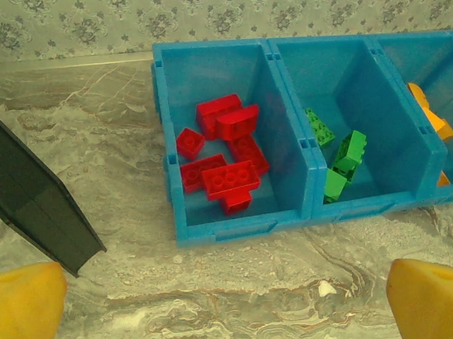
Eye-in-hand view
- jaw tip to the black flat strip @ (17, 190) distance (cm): 19.7
